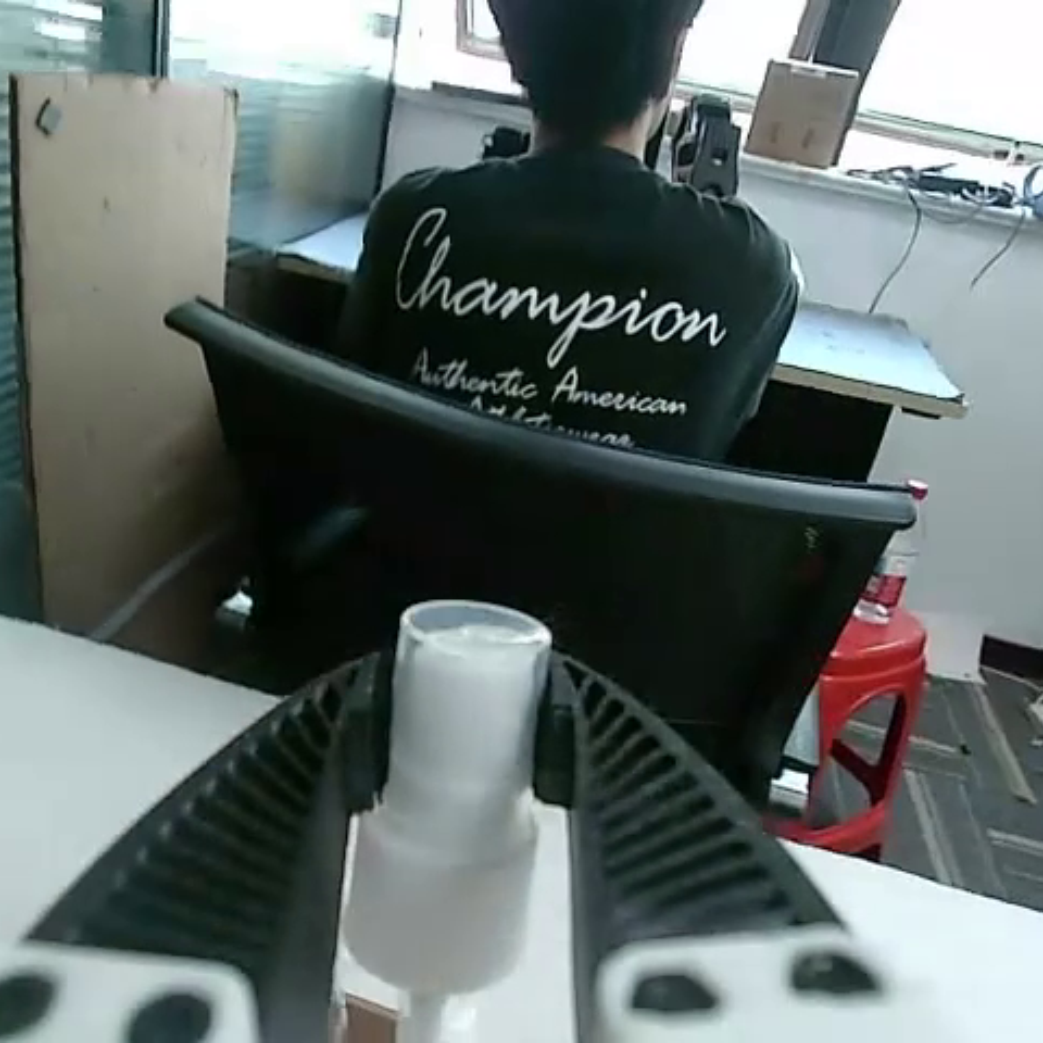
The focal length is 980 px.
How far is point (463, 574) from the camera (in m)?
0.663
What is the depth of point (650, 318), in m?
0.829
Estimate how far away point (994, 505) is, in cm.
203.2
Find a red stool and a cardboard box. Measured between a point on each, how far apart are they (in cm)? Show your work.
Red stool: at (878, 661), depth ≈ 140.4 cm
Cardboard box: at (805, 103), depth ≈ 187.7 cm
Difference in the image plane ≈ 100.0 cm
Depth difference = 187.7 − 140.4 = 47.3 cm
Straight-line distance = √(difference in the image plane² + depth difference²) = √(100.0² + 47.3²) = 110.6 cm
